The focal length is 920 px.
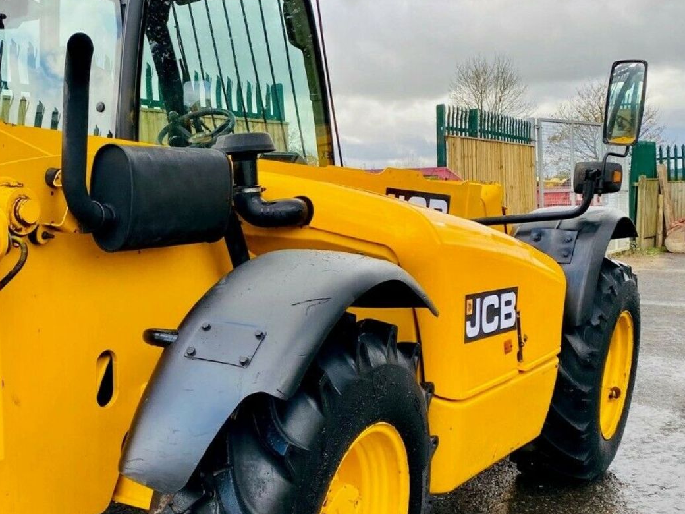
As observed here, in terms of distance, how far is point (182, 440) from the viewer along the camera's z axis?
2.01 metres

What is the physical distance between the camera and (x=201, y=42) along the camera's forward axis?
323cm

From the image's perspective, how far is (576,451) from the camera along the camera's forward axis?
4336mm

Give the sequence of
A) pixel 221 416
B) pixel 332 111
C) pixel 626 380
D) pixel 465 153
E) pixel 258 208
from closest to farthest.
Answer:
pixel 221 416 → pixel 258 208 → pixel 332 111 → pixel 626 380 → pixel 465 153

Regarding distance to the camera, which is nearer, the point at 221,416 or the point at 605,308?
the point at 221,416

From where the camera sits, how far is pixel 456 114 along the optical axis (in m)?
14.3

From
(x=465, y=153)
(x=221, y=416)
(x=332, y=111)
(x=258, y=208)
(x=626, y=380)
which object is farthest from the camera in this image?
(x=465, y=153)

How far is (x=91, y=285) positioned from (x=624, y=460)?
12.2 feet

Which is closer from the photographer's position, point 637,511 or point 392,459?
point 392,459

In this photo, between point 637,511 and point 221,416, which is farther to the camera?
point 637,511

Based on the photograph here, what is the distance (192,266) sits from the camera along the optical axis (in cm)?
261

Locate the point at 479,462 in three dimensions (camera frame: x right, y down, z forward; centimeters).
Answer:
(48, 72, 322)

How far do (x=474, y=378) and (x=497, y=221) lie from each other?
1.14 m

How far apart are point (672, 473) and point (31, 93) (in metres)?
3.64

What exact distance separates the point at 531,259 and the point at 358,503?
4.71ft

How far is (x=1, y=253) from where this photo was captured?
1.96 meters

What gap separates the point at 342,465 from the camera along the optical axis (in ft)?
8.22

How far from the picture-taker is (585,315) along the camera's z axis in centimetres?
424

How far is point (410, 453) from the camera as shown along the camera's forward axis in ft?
8.85

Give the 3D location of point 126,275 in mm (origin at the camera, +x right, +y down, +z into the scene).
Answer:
(-562, 45, 2349)

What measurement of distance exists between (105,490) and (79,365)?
0.37 m

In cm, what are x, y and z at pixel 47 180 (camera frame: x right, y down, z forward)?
(-70, -18, 213)

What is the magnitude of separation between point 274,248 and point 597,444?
233cm
